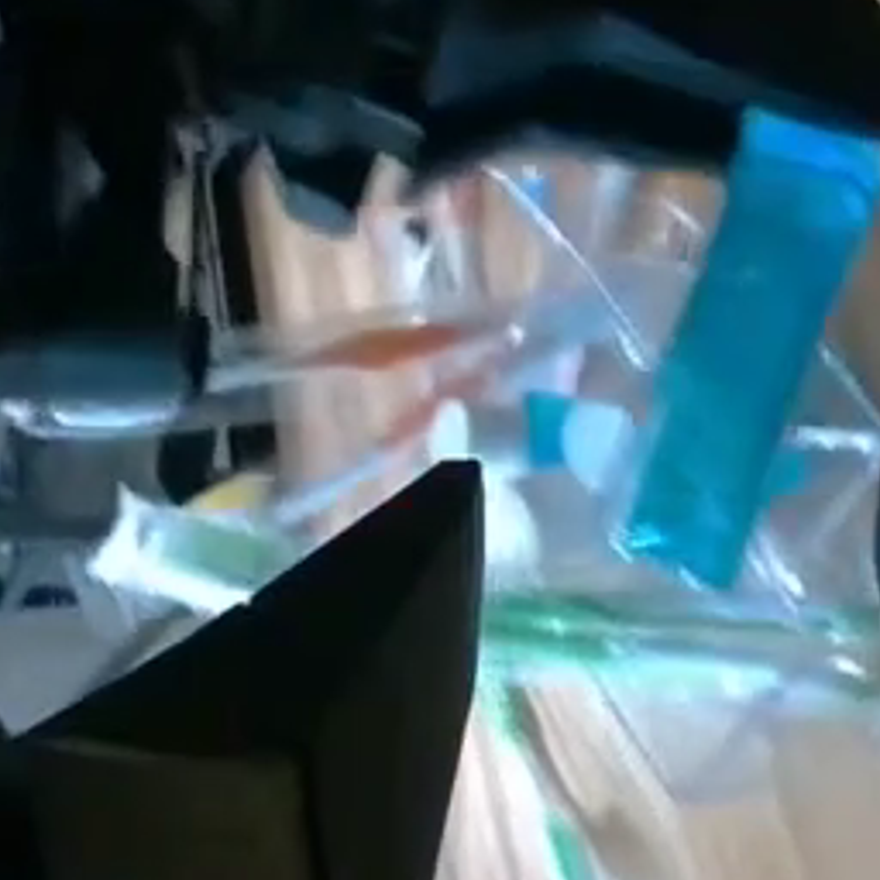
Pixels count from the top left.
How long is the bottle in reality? ~0.067 metres
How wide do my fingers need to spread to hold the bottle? ~0.020 metres
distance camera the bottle ~0.160 metres
